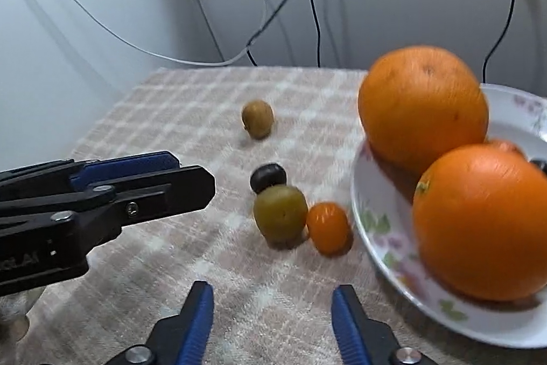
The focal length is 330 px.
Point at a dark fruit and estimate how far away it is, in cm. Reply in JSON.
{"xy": [267, 177], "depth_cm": 21.7}
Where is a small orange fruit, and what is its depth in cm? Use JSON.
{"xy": [327, 227], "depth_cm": 17.8}
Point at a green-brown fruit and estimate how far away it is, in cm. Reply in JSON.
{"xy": [280, 213], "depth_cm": 18.6}
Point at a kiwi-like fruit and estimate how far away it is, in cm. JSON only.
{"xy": [257, 117], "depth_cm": 26.1}
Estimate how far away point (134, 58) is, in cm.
44.5
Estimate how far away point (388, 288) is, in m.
0.163
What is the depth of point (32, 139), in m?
0.344
